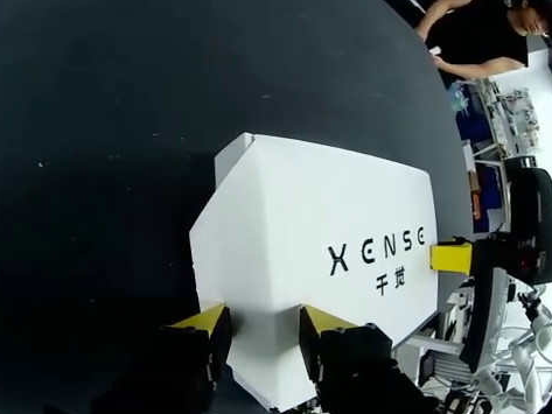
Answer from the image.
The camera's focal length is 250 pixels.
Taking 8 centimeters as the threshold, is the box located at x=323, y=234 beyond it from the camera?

yes

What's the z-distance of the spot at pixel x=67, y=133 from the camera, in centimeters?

About 9.1 centimeters.

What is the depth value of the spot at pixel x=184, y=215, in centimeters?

I'd say 12.4 centimeters.

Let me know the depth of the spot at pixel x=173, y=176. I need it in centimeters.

Roughly 12.3 centimeters from the viewpoint.

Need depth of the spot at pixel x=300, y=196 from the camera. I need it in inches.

4.6 inches from the camera.

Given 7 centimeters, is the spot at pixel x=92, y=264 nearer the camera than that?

no

